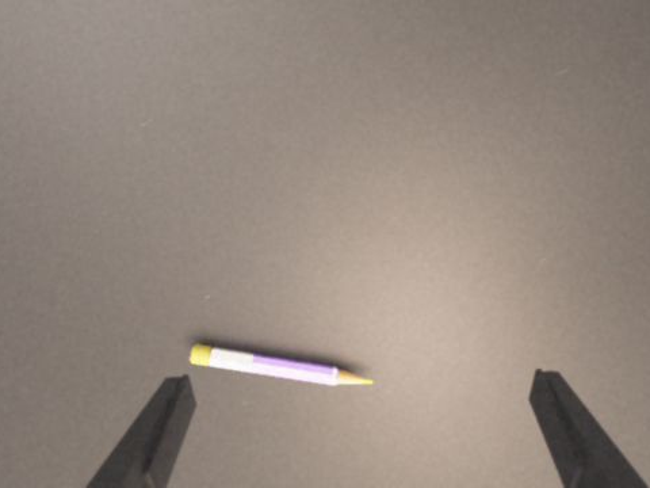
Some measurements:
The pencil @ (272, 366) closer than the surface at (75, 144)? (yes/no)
No.
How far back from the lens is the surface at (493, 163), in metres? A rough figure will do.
Approximately 0.19 metres.
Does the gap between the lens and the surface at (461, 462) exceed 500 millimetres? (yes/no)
No.
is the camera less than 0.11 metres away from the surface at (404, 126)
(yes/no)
No.
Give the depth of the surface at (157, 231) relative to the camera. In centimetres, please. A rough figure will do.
Approximately 22 centimetres.
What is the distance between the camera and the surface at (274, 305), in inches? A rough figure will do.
Approximately 9 inches.
